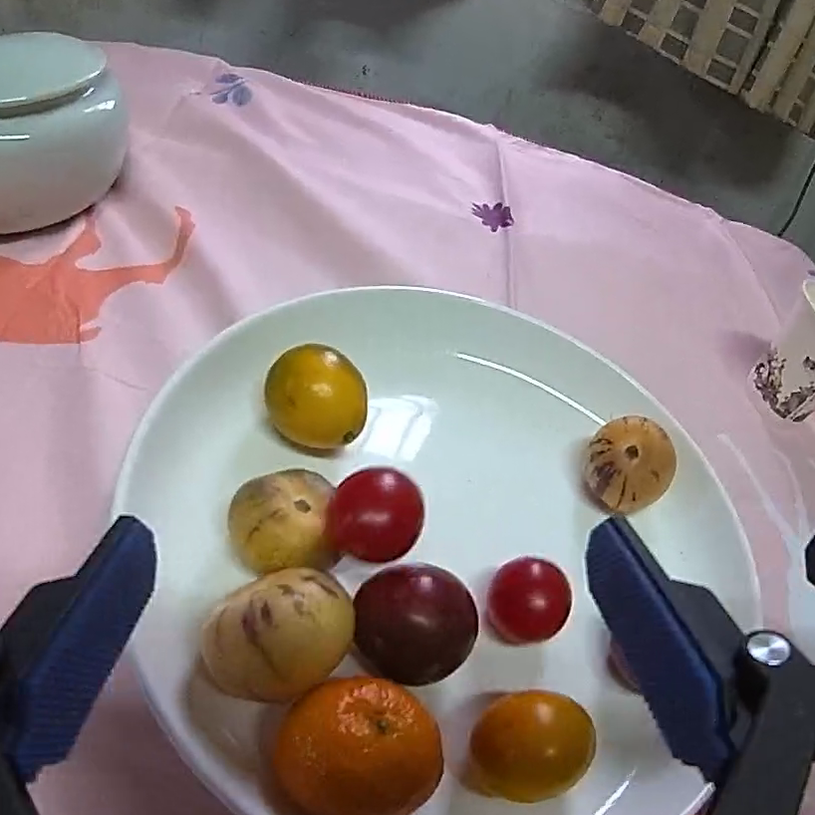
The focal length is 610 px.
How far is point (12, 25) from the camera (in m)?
0.809
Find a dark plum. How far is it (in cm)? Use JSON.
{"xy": [416, 625], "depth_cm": 16.7}
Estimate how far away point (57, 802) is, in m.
0.129
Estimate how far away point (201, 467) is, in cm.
21.7
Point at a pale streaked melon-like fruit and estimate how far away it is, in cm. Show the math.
Pixel: (282, 520)
Edges: (227, 522), (326, 522)
Size in the image = 326 - 227 = 99 px
Real size ≈ 3.1 cm
Depth = focal length × real size / size in the image = 610 × 3.1 / 99 = 19.1 cm
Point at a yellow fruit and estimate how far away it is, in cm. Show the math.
Pixel: (315, 396)
Edges: (316, 343), (316, 453)
Size in the image = 453 - 343 = 110 px
Real size ≈ 4.2 cm
Depth = focal length × real size / size in the image = 610 × 4.2 / 110 = 23.3 cm
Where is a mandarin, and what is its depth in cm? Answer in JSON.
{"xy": [357, 754], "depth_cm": 13.0}
